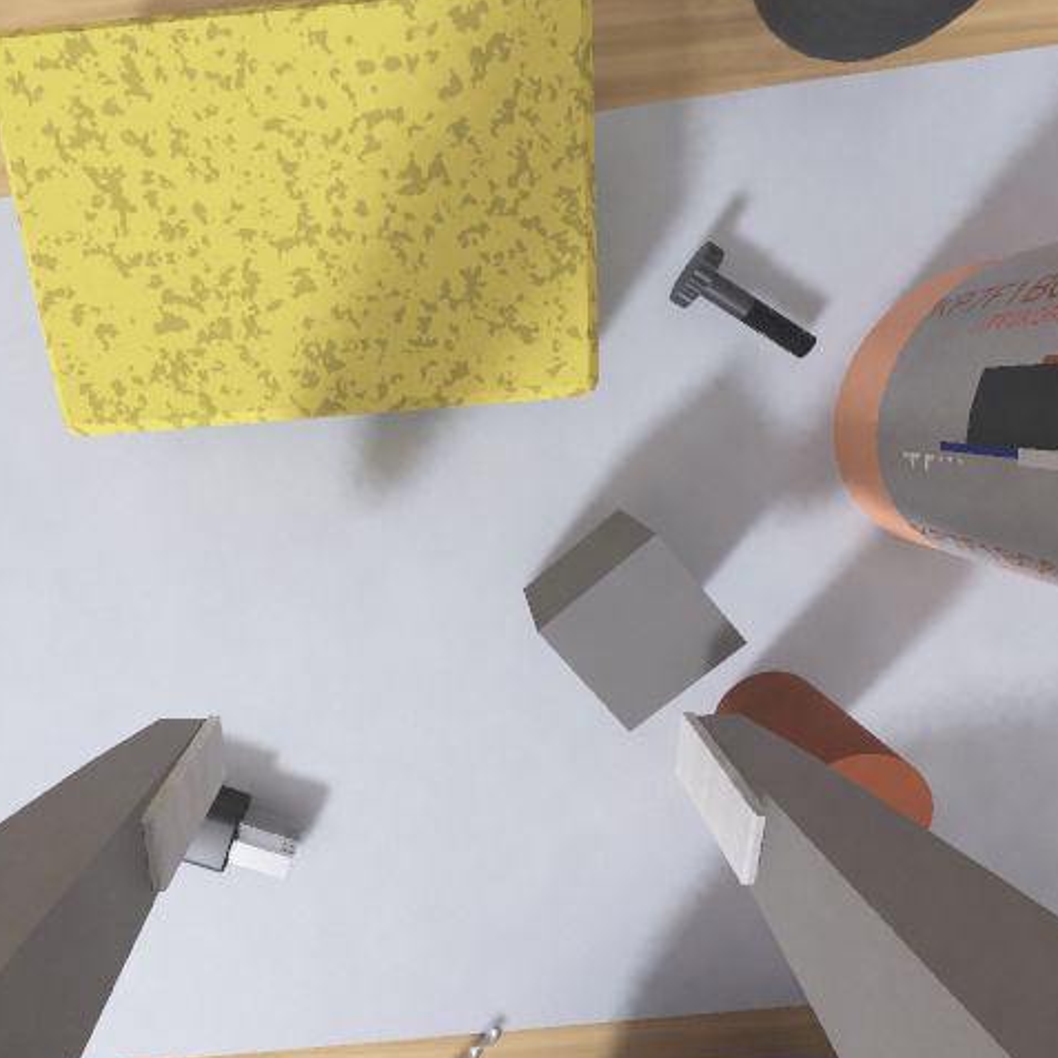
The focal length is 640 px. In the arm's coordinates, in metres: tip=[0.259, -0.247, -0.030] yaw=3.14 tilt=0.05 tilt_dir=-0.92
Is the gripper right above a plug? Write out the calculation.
Plug: at (245, 837)
Going straight down, the gripper lands at: (454, 661)
Offset right in the picture ≈ -0.050 m
Offset up in the picture ≈ -0.042 m
Picture right, in the arm's axes = (cos(yaw), sin(yaw)) = (cos(3.14), sin(3.14)) = (-1.000, 0.002)
Picture up, in the arm's axes = (-sin(yaw), cos(yaw)) = (-0.002, -1.000)
Move = offset right × picture right + offset up × picture up = -0.050 × (-1.000, 0.002) + (-0.042) × (-0.002, -1.000) = (0.050, 0.042) m
Target = tip + move = (0.259, -0.247) + (0.050, 0.042) = (0.309, -0.205) m
Distance to move = √(0.050² + 0.042²) = 0.065 m
Lined up (within 0.02 m)? 0.065 ≥ 0.02, so no
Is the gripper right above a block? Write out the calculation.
Block: at (631, 619)
Going straight down, the gripper lands at: (454, 661)
Offset right in the picture ≈ 0.034 m
Offset up in the picture ≈ 0.020 m
Picture right, in the arm's axes = (cos(yaw), sin(yaw)) = (cos(3.14), sin(3.14)) = (-1.000, 0.002)
Picture up, in the arm's axes = (-sin(yaw), cos(yaw)) = (-0.002, -1.000)
Move = offset right × picture right + offset up × picture up = 0.034 × (-1.000, 0.002) + 0.020 × (-0.002, -1.000) = (-0.034, -0.020) m
Target = tip + move = (0.259, -0.247) + (-0.034, -0.020) = (0.225, -0.267) m
Distance to move = √((-0.034)² + (-0.020)²) = 0.039 m
Lined up (within 0.02 m)? 0.039 ≥ 0.02, so no
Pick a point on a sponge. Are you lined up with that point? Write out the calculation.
Sponge: at (309, 205)
Going straight down, the gripper lands at: (454, 661)
Offset right in the picture ≈ -0.022 m
Offset up in the picture ≈ 0.089 m
Picture right, in the arm's axes = (cos(yaw), sin(yaw)) = (cos(3.14), sin(3.14)) = (-1.000, 0.002)
Picture up, in the arm's axes = (-sin(yaw), cos(yaw)) = (-0.002, -1.000)
Move = offset right × picture right + offset up × picture up = -0.022 × (-1.000, 0.002) + 0.089 × (-0.002, -1.000) = (0.022, -0.089) m
Target = tip + move = (0.259, -0.247) + (0.022, -0.089) = (0.281, -0.336) m
Distance to move = √(0.022² + (-0.089)²) = 0.092 m
Lined up (within 0.02 m)? 0.092 ≥ 0.02, so no
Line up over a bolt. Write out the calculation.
Bolt: at (737, 300)
Going straight down, the gripper lands at: (454, 661)
Offset right in the picture ≈ 0.055 m
Offset up in the picture ≈ 0.078 m
Picture right, in the arm's axes = (cos(yaw), sin(yaw)) = (cos(3.14), sin(3.14)) = (-1.000, 0.002)
Picture up, in the arm's axes = (-sin(yaw), cos(yaw)) = (-0.002, -1.000)
Move = offset right × picture right + offset up × picture up = 0.055 × (-1.000, 0.002) + 0.078 × (-0.002, -1.000) = (-0.055, -0.078) m
Target = tip + move = (0.259, -0.247) + (-0.055, -0.078) = (0.204, -0.325) m
Distance to move = √((-0.055)² + (-0.078)²) = 0.095 m
Lined up before the move (within 0.02 m)? 0.095 ≥ 0.02, so no
